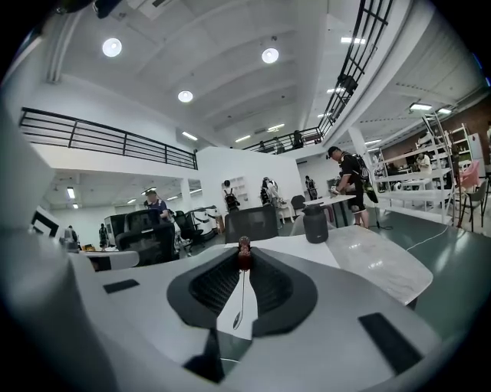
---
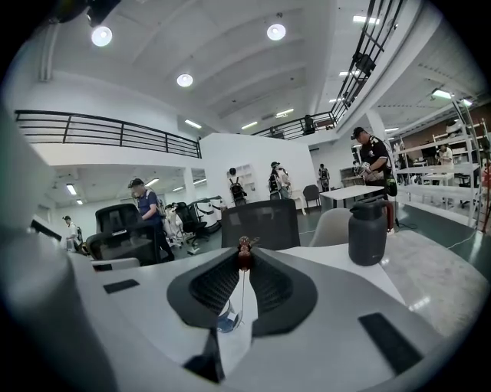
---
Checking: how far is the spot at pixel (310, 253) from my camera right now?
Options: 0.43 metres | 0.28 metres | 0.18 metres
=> 0.43 metres
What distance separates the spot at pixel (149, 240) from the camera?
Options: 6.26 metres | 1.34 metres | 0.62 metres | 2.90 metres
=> 0.62 metres
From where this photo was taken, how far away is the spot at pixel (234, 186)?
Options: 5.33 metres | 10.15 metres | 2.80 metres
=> 2.80 metres
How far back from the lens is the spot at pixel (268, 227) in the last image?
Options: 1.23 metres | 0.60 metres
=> 0.60 metres
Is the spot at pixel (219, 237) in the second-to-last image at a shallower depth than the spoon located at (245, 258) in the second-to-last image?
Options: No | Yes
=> No
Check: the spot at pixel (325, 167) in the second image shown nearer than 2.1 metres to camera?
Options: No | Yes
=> No
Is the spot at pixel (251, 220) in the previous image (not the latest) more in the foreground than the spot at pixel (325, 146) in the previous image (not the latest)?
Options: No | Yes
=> Yes
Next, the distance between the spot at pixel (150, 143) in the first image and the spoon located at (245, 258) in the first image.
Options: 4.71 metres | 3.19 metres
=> 4.71 metres
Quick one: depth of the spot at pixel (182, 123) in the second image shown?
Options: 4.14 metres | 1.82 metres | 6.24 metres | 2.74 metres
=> 4.14 metres
